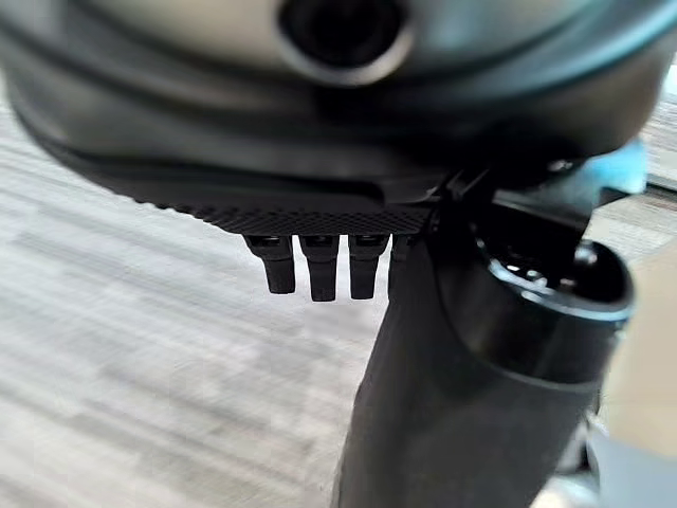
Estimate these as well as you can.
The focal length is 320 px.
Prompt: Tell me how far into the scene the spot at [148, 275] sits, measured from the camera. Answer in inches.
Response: 26.4 inches.

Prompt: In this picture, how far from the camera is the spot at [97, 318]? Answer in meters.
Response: 0.652 meters.

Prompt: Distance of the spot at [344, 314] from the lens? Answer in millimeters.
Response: 619 millimeters.

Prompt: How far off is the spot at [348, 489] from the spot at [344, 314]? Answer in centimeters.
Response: 51.9 centimeters.

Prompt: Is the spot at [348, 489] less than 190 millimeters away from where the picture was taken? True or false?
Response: True.

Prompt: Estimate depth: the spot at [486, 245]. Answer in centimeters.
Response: 5.6 centimeters.

